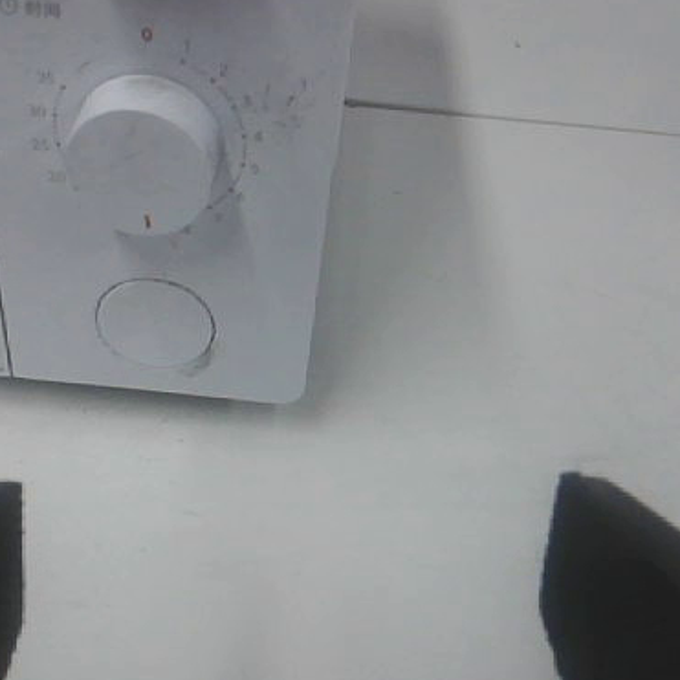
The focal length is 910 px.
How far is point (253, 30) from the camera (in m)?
0.212
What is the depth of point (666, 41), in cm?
60.1
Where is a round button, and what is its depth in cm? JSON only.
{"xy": [156, 319], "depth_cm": 27.0}
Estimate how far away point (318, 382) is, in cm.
32.6
